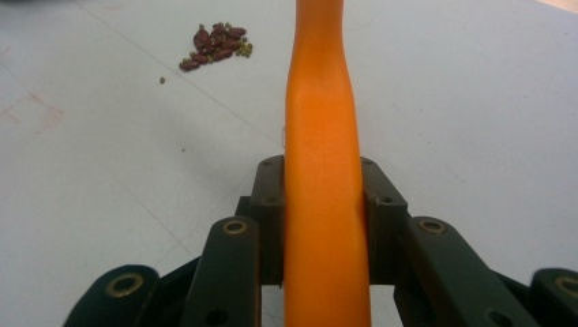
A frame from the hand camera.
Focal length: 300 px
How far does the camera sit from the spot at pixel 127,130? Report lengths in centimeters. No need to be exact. 22 cm.
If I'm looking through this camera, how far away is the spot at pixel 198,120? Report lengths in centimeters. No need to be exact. 23 cm.
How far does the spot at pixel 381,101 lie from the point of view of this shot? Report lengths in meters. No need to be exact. 0.24 m.
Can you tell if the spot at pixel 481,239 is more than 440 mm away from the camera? No.
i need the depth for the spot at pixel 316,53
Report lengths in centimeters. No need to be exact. 11 cm.
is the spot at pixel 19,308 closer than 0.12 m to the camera No.
